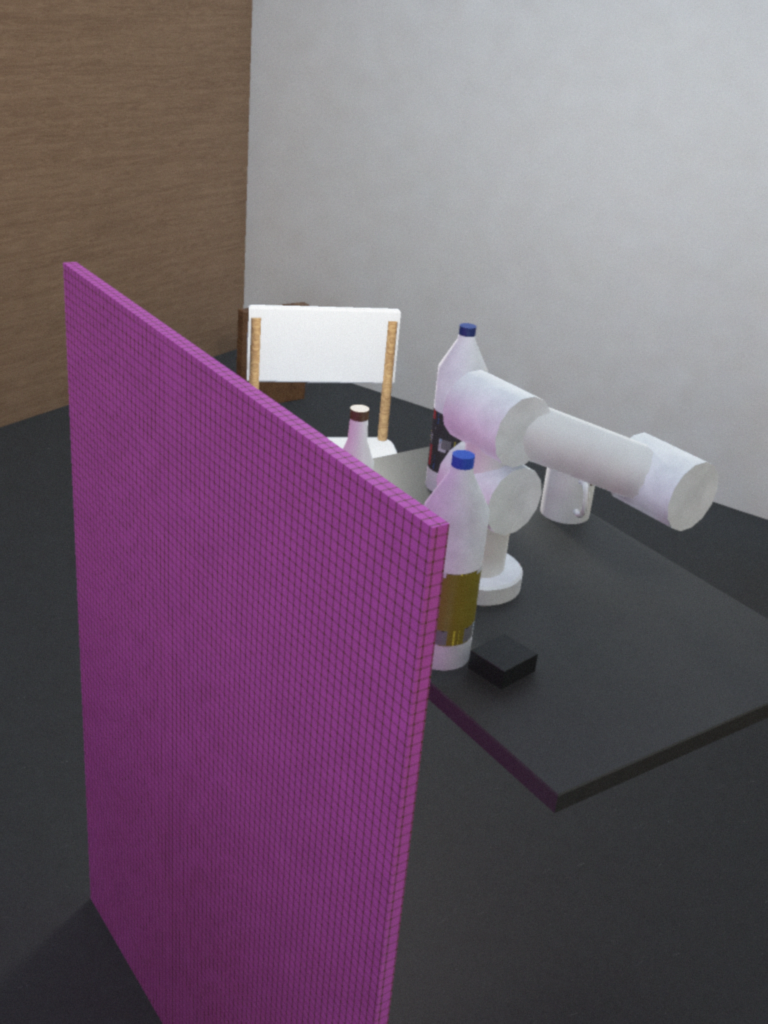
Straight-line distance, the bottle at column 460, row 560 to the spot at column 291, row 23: 12.3 feet.
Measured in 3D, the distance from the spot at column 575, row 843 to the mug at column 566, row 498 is 3.1 feet.
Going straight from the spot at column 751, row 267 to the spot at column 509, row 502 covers 8.5 feet.
